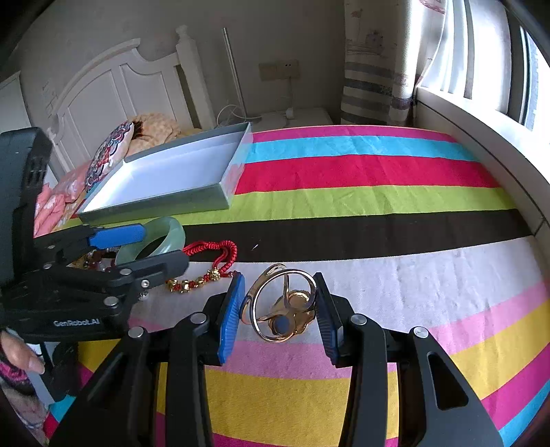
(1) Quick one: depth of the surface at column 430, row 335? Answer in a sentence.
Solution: The depth at the surface at column 430, row 335 is 5.9 cm.
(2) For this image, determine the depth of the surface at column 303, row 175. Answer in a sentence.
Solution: The estimated depth of the surface at column 303, row 175 from the camera is 23.7 cm.
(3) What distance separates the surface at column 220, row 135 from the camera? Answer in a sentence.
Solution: Measured from the camera, the surface at column 220, row 135 is 32.3 cm away.
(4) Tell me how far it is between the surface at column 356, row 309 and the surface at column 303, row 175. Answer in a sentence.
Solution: The straight-line distance between the surface at column 356, row 309 and the surface at column 303, row 175 is 16.0 cm.
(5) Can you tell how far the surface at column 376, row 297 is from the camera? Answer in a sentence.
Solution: The range from the camera to the surface at column 376, row 297 is 12.8 cm.
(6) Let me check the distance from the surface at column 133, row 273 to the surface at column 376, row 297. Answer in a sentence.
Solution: A string stretched from the surface at column 133, row 273 to the surface at column 376, row 297 would measure 15.5 cm.
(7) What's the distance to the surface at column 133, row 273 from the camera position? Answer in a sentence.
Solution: The surface at column 133, row 273 is at a depth of 9.9 cm.
